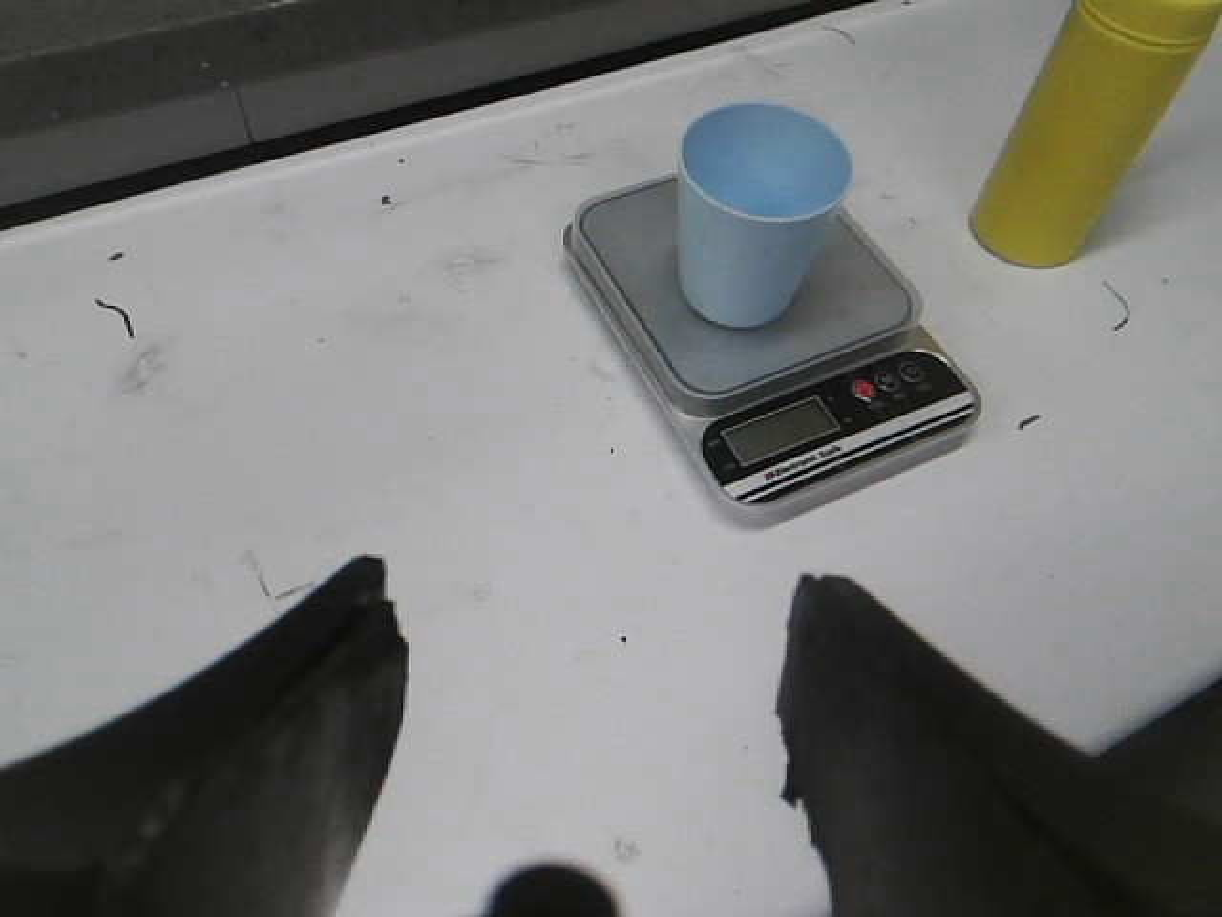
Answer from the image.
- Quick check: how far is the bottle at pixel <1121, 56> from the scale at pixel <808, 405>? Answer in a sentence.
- As the crow flies, the bottle at pixel <1121, 56> to the scale at pixel <808, 405> is 216 mm.
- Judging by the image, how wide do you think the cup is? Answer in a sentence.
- The estimated width of the cup is 67 mm.
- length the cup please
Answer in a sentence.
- The actual length of the cup is close to 98 mm.
